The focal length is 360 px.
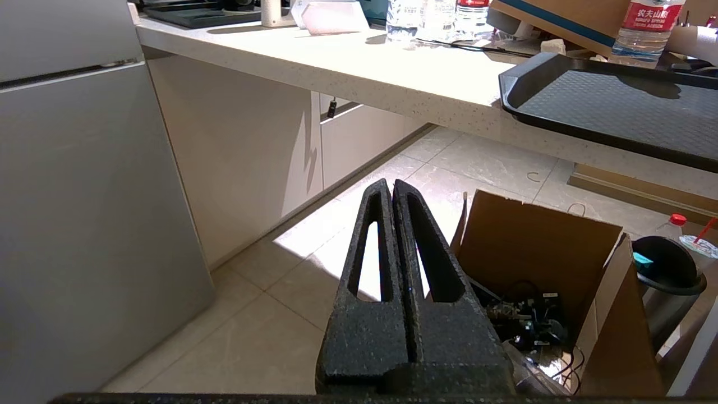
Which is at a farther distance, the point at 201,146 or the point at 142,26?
the point at 201,146

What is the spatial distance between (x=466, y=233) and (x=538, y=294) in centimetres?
28.6

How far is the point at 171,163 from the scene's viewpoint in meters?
0.906

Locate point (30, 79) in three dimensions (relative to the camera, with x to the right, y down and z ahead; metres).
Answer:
(-0.590, -0.220, 0.643)

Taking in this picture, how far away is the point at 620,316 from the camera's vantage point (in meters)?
0.861

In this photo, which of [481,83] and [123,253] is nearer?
[481,83]

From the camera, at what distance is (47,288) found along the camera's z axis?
0.771 m

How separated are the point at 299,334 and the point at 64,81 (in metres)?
0.862

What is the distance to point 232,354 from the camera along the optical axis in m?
1.076

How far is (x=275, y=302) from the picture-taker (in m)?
1.229

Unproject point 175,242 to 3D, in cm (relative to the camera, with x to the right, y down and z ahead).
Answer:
(-50.9, 10.5, 98.7)

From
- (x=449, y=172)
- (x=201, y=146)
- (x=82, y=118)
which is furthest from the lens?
(x=449, y=172)

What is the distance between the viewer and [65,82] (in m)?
0.677

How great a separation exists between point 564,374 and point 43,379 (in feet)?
4.359

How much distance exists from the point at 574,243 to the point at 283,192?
3.238ft

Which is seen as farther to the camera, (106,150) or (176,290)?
(176,290)

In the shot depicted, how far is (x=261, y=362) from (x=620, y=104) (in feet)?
3.426

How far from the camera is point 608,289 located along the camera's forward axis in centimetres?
95.7

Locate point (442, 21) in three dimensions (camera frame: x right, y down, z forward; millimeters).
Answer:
(154, -352, 706)

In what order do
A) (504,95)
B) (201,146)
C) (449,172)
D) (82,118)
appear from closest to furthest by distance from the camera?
(504,95)
(82,118)
(201,146)
(449,172)

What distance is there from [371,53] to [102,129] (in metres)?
0.568

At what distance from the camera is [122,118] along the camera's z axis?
770mm

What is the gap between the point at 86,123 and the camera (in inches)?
28.50
